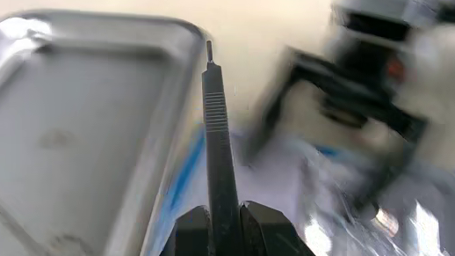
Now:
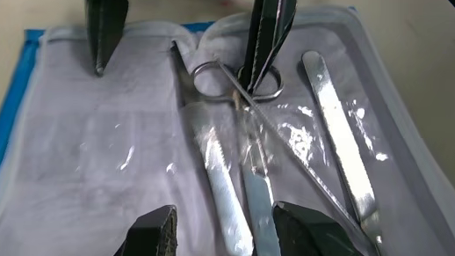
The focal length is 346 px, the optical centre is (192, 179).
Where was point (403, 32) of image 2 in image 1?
out of view
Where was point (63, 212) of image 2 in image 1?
out of view
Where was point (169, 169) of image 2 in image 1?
hidden
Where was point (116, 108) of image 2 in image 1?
[252, 195]
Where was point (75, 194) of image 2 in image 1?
hidden
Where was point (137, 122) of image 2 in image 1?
hidden
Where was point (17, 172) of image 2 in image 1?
hidden
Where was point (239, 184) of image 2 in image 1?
out of view
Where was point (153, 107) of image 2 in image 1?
[278, 203]
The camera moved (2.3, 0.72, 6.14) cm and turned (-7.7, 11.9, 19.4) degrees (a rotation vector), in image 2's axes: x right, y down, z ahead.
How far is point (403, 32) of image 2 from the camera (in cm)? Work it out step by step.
Same point in image 1: out of view, so can't triangulate
Depth by eye ≈ 18.1 cm
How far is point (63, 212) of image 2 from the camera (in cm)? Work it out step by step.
Same point in image 1: out of view, so can't triangulate
Depth by eye ≈ 12.5 cm
